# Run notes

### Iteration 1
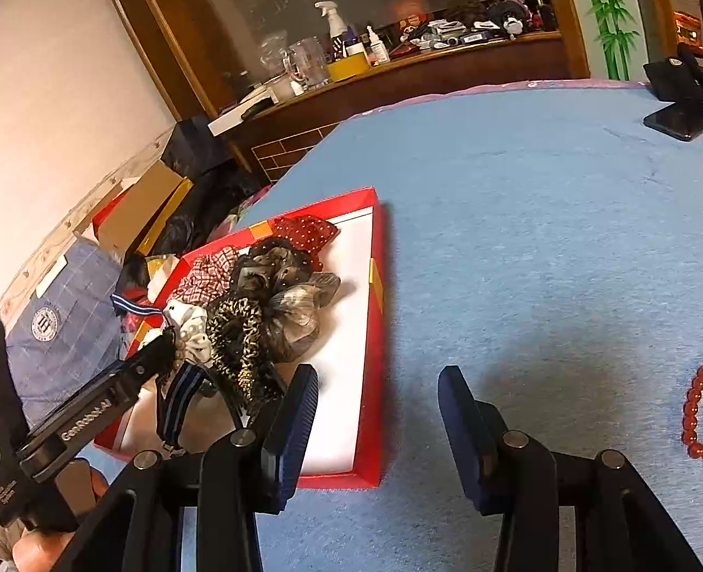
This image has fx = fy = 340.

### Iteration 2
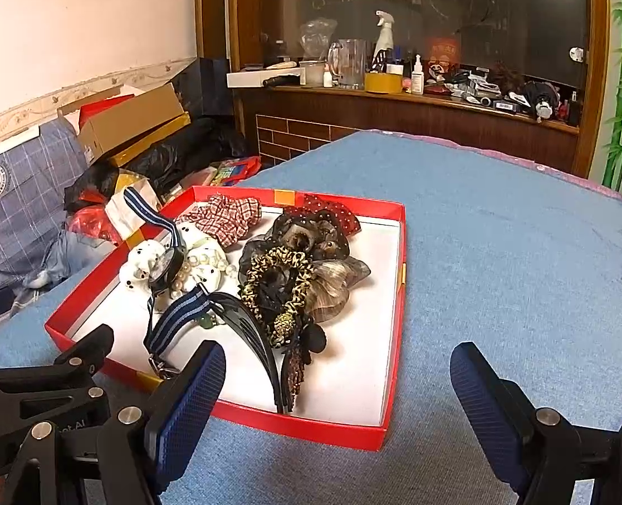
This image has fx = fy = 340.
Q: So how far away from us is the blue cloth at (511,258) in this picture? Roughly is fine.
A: ~0.32 meters
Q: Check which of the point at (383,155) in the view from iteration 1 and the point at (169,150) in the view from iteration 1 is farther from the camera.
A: the point at (169,150) in the view from iteration 1
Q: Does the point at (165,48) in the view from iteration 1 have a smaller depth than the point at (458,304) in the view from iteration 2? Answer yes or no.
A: no
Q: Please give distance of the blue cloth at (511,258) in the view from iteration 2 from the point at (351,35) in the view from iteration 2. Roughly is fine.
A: ~1.04 meters
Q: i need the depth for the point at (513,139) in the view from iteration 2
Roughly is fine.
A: ~0.70 meters
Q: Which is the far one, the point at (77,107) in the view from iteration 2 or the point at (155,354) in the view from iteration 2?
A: the point at (77,107) in the view from iteration 2
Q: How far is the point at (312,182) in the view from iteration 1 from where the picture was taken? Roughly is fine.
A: ~0.48 meters
